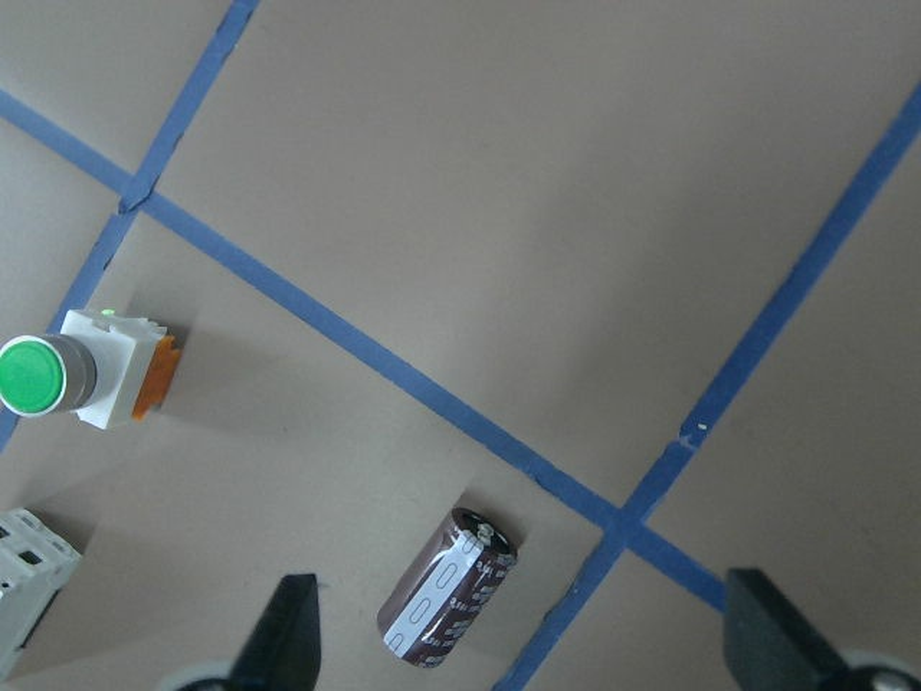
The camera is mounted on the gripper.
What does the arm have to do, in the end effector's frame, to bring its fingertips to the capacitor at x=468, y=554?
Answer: left by 0.011 meters, down by 0.023 meters, forward by 0.072 meters
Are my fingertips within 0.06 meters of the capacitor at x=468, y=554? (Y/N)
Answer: N
